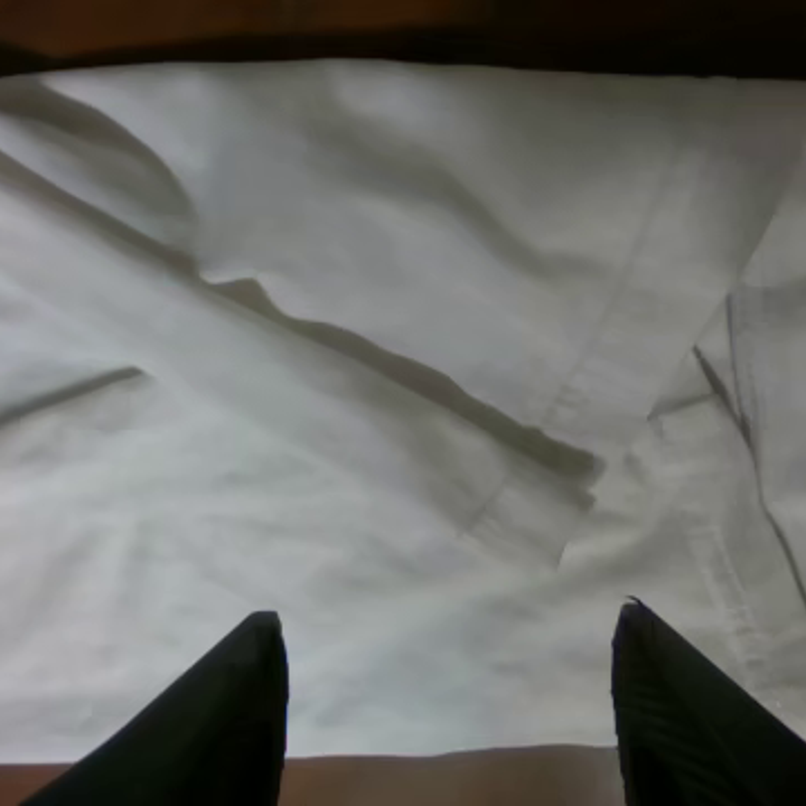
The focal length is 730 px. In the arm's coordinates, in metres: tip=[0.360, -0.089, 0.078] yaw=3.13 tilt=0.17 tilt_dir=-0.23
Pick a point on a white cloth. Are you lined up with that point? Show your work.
White cloth: at (422, 451)
Where the gripper would land: (507, 408)
Gap right in the image ≈ -0.020 m
Gap up in the image ≈ -0.012 m
Image right, in the arm's axes = (cos(yaw), sin(yaw)) = (cos(3.13), sin(3.13)) = (-1.000, 0.012)
Image up, in the arm's axes = (-sin(yaw), cos(yaw)) = (-0.012, -1.000)
Move = gap right × image right + gap up × image up = -0.020 × (-1.000, 0.012) + (-0.012) × (-0.012, -1.000) = (0.020, 0.012) m
Goal = tip + move = (0.360, -0.089) + (0.020, 0.012) = (0.380, -0.077) m
Length of the move = √(0.020² + 0.012²) = 0.023 m
Lined up (within 0.02 m)? 0.023 ≥ 0.02, so no
